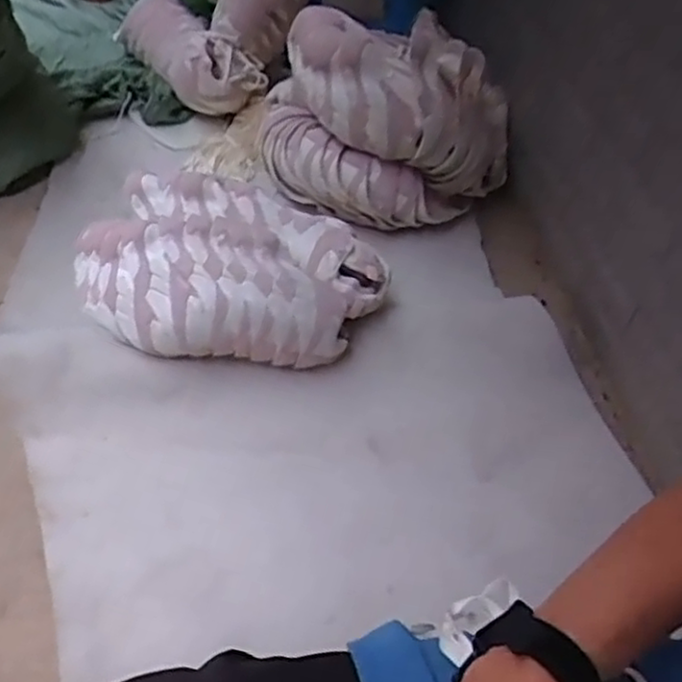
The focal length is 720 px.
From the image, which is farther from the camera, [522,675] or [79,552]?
[79,552]

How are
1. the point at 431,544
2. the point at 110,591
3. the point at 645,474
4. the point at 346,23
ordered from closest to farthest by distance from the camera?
the point at 110,591 < the point at 431,544 < the point at 645,474 < the point at 346,23

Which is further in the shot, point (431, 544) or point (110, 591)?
point (431, 544)

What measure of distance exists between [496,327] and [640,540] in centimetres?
75.9

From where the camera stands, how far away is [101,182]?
4.355ft

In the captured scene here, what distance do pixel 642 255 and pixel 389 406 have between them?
1.363 ft

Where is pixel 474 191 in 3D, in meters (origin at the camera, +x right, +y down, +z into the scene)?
(0.249, -0.278, 1.331)

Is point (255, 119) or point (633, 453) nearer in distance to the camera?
point (633, 453)

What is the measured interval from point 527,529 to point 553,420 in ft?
0.632

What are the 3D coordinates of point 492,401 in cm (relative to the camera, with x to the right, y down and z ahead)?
(22.9, 9.2, 108.5)

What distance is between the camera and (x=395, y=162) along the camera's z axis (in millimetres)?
1231

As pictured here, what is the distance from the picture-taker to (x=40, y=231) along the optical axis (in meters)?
1.213

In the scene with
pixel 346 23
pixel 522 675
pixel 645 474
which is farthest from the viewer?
pixel 346 23

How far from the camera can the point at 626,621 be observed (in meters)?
0.373

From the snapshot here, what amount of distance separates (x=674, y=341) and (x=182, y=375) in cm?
66.1

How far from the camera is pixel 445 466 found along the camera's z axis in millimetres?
1010

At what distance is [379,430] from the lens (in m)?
1.037

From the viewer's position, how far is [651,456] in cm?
100.7

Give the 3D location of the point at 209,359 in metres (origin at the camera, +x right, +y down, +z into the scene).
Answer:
(-0.189, 0.027, 1.031)

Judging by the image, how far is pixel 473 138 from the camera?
1.218 m

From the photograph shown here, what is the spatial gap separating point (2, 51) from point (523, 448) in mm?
1093

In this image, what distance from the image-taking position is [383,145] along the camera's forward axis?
1.221 metres

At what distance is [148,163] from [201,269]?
49.5 centimetres
